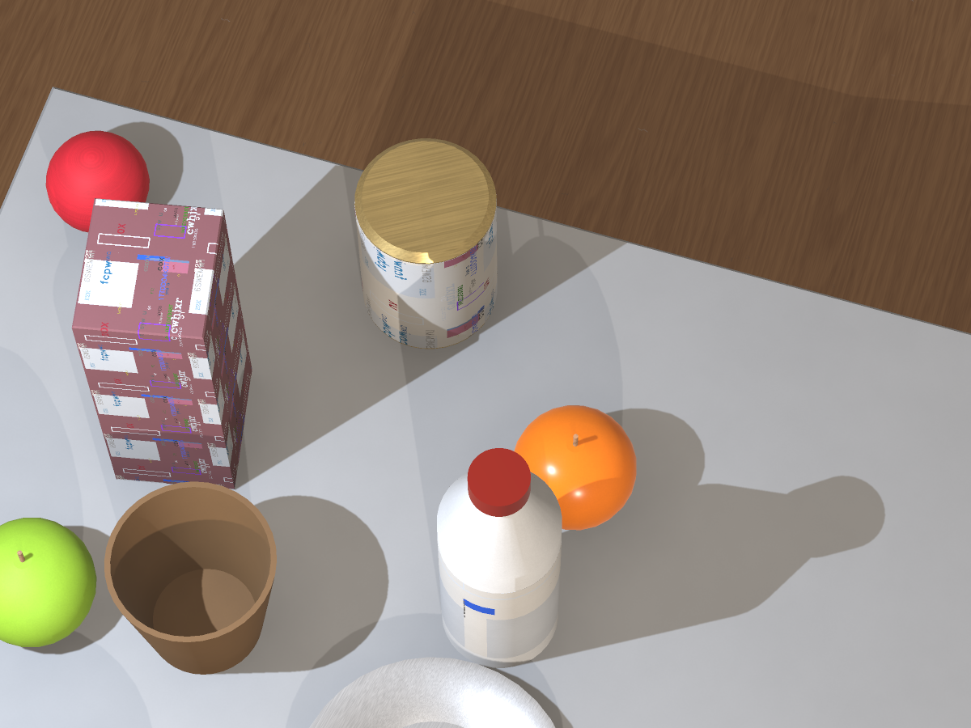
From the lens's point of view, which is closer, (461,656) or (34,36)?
(461,656)

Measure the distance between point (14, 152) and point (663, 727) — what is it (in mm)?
1070

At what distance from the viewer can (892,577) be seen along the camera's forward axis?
5.272 ft

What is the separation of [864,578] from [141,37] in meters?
1.093

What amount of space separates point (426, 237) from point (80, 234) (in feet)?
0.764

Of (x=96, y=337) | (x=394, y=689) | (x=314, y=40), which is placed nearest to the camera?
(x=96, y=337)

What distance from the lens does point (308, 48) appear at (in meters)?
2.503

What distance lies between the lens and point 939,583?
63.20 inches

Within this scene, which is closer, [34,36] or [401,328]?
[401,328]

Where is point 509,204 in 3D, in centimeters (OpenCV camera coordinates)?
(1.9, -12.8, 244.0)

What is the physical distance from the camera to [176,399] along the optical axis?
1531 mm

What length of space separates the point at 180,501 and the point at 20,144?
0.974 meters

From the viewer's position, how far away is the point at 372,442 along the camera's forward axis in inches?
64.67

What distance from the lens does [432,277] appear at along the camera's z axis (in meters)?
1.584

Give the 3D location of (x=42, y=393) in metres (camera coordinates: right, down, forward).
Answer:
(-0.241, 0.016, 1.656)

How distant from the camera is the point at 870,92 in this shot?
2.482 meters

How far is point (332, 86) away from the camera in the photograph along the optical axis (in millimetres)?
2488
